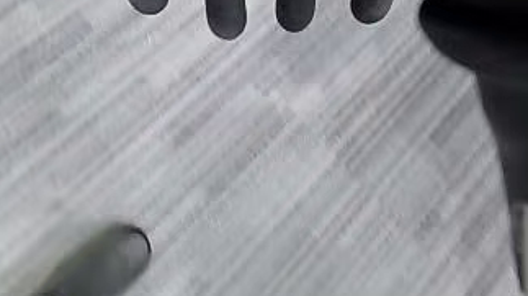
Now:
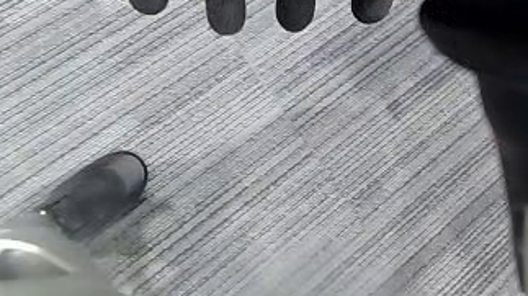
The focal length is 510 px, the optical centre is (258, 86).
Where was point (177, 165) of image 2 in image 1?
[248, 229]
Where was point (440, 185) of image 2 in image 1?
[489, 205]
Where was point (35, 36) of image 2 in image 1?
[94, 124]
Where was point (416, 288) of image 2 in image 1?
out of view
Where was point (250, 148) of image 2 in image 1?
[313, 199]
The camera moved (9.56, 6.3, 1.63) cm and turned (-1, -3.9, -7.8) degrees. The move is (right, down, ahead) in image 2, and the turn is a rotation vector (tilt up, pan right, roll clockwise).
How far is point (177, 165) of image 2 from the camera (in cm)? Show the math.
Match in image 1: (248, 229)
Lens distortion: small
With the camera's turn undone = (248, 229) rotated by (1, 3.9, 7.8) degrees = (264, 219)
Parallax in x = 264 − 177 = 87 px
Pixels from centre = 264 − 258 = 6 px
Depth = (focal length × move right − pixels from centre × move ahead) ÷ parallax = (510 × 9.56 − 6 × 1.63) ÷ 87 = (4875.6 − 9.78) ÷ 87 = 4865.82 ÷ 87 = 55.9 cm
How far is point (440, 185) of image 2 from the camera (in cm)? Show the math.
Match in image 1: (489, 205)
Lens distortion: small
With the camera's turn undone = (489, 205) rotated by (1, 3.9, 7.8) degrees = (512, 233)
Parallax in x = 512 − 440 = 72 px
Pixels from centre = 512 − 258 = 254 px
Depth = (focal length × move right − pixels from centre × move ahead) ÷ parallax = (510 × 9.56 − 254 × 1.63) ÷ 72 = (4875.6 − 414.02) ÷ 72 = 4461.58 ÷ 72 = 62.0 cm
